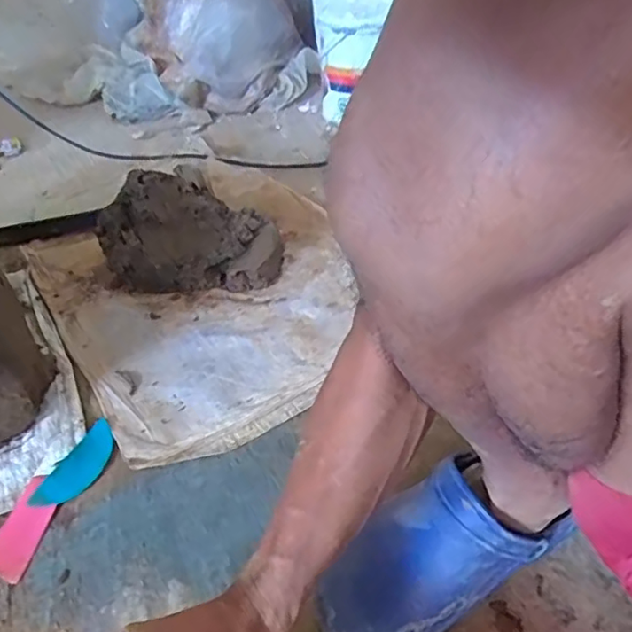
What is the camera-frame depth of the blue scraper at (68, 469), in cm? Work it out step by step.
Opposite edges: (106, 421), (30, 506)
Real size across the view ~ 12.0 cm
Size in the image = sqrt((106 - 30)**2 + (506 - 421)**2) = 114 px
Focal length ~ 560 px
Depth = focal length * real size / size in the image = 560 * 12.0 / 114 = 58.9 cm
